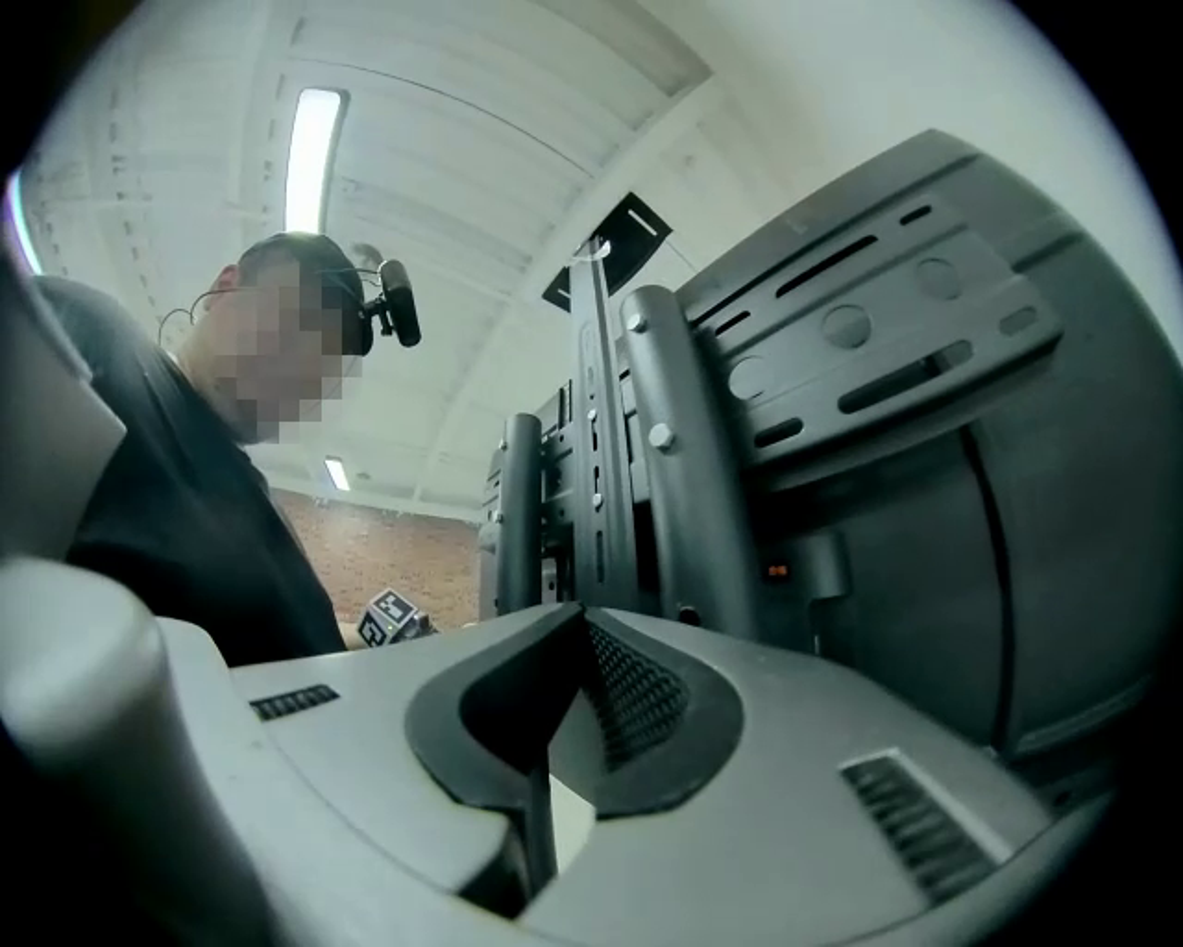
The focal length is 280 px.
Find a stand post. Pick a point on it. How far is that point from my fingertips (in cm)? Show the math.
Where the fingertips would meet: pixel (568, 599), depth ≈ 10.7 cm
Stand post: pixel (673, 461), depth ≈ 14.1 cm
Ahead = object depth − fingertip depth = 14.1 − 10.7 = 3.4 cm
Right of the fingertips ≈ 5.3 cm
Down from the fingertips ≈ -5.7 cm
Straight-line distance = √(ahead² + right² + down²) = √(3.4² + 5.3² + (-5.7)²) = 8.5 cm
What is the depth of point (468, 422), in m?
2.735
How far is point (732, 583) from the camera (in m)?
0.122
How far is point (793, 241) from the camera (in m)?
0.221
